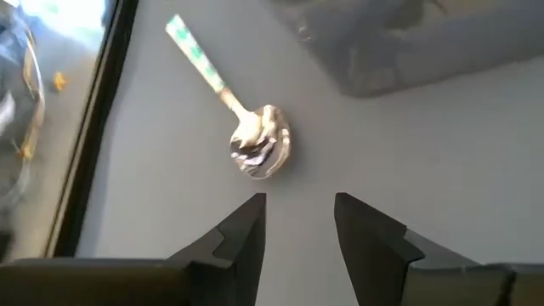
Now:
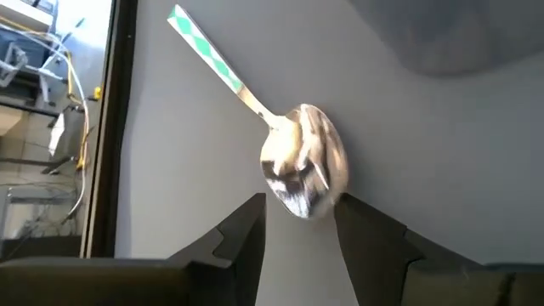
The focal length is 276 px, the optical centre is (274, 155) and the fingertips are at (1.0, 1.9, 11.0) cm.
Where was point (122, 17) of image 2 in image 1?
[123, 17]
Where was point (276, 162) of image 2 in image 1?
[242, 141]
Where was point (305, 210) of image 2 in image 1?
[256, 169]
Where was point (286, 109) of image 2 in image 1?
[255, 107]
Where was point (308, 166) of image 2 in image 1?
[265, 141]
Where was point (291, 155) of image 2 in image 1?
[254, 136]
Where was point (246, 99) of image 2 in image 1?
[225, 98]
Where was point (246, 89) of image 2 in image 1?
[225, 90]
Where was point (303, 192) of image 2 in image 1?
[258, 157]
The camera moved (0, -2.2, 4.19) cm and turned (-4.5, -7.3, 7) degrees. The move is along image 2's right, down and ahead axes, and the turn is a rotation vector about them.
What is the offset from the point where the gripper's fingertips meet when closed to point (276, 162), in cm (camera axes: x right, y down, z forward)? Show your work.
Same point in image 1: (242, 141)
Lens distortion: small
Without the rotation = (242, 141) rotated by (4.5, 7.3, -7) degrees = (274, 121)
Parallax in y = 121 - 162 = -41 px
Pixels from centre = 121 - 155 = -34 px
Depth = (focal length × move down - pixels from centre × move ahead) / parallax = (276 × (-2.2) - (-34) × 4.19) / (-41) = (-607.2 - (-142.46)) / (-41) = -464.74 / (-41) = 11.3 cm
Right of the camera = (x - centre x) × depth / focal length = (276 - 274) × 11.3 / 276 = 0.1 cm
Down from the camera = (y - centre y) × depth / focal length = (162 - 155) × 11.3 / 276 = 0.3 cm
From the fingertips = (right, down, depth) - fingertips = (0.1, 0.3, 11.3) - (1.0, 1.9, 11.0) = (-0.9, -1.6, 0.3) cm
Between the fingers? maybe
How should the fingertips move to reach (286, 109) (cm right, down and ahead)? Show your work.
Same point in image 1: (255, 107)
Lens distortion: small
Without the rotation = (255, 107) rotated by (4.5, 7.3, -7) degrees = (283, 85)
Parallax in y = 85 - 109 = -24 px
Pixels from centre = 85 - 155 = -70 px
Depth = (focal length × move down - pixels from centre × move ahead) / parallax = (276 × (-2.2) - (-70) × 4.19) / (-24) = (-607.2 - (-293.3)) / (-24) = -313.9 / (-24) = 13.1 cm
Right of the camera = (x - centre x) × depth / focal length = (286 - 274) × 13.1 / 276 = 0.6 cm
Down from the camera = (y - centre y) × depth / focal length = (109 - 155) × 13.1 / 276 = -2.2 cm
From the fingertips = (right, down, depth) - fingertips = (0.6, -2.2, 13.1) - (1.0, 1.9, 11.0) = (-0.4, -4.1, 2.1) cm
Between the fingers? no
